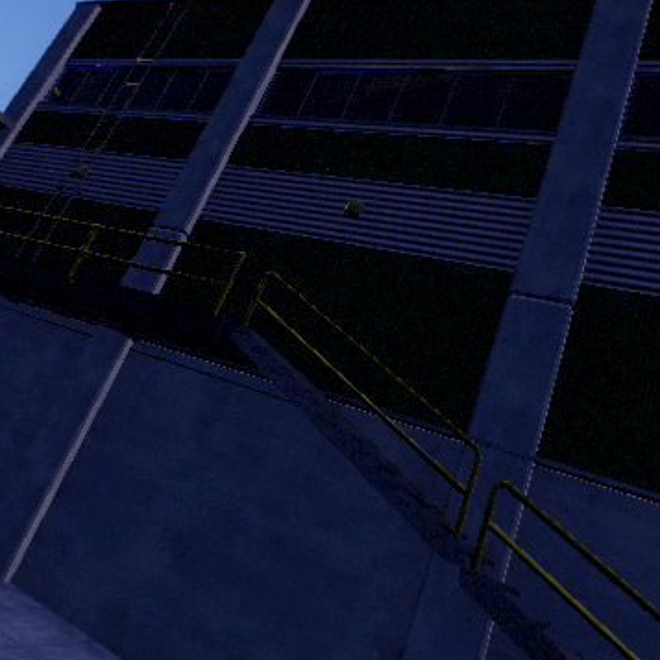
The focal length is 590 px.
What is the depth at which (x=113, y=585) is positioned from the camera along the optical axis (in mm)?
10239

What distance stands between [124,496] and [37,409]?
3.16 meters

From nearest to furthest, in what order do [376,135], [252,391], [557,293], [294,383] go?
[294,383] → [557,293] → [252,391] → [376,135]

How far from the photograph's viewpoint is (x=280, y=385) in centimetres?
762

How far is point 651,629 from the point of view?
25.0 feet

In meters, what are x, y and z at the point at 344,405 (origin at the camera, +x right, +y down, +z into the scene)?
(0.24, 1.23, 10.11)

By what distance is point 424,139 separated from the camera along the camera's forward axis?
38.7ft

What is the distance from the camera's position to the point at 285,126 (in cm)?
1330

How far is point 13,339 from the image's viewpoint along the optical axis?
13.5 metres

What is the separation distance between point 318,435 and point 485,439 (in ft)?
8.93

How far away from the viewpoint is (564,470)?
8.39 m

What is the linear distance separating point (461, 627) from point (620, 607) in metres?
1.99

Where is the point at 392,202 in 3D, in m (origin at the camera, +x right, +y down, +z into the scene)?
(1.22, -2.53, 11.44)

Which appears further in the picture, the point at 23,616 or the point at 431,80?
the point at 431,80

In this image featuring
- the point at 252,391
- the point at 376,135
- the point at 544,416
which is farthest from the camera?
the point at 376,135

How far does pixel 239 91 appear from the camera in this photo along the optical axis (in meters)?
14.0

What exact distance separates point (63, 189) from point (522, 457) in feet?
42.5

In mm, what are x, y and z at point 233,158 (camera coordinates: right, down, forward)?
(-2248, -4048, 13461)

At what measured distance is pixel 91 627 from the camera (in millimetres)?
10073

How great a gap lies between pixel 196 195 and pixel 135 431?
17.4 ft

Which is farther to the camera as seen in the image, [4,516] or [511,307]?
[4,516]

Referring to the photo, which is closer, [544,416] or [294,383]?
[294,383]

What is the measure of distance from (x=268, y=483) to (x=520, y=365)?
4.49 m
